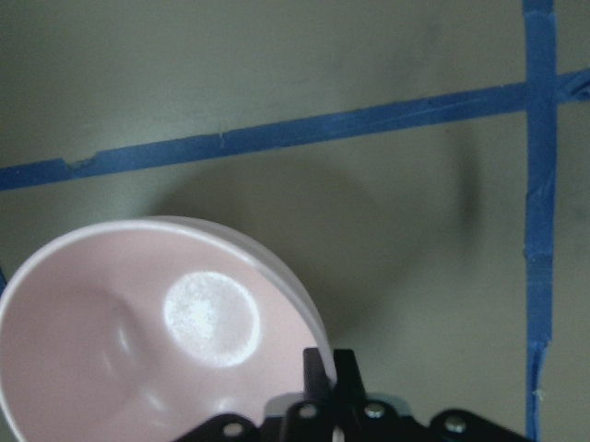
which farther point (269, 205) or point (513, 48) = Point (269, 205).
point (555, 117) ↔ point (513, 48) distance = 2.9 centimeters.
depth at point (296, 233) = 17.8 centimeters.
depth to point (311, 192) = 17.1 centimeters.
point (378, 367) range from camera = 19.2 centimeters.
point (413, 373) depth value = 19.1 centimeters.
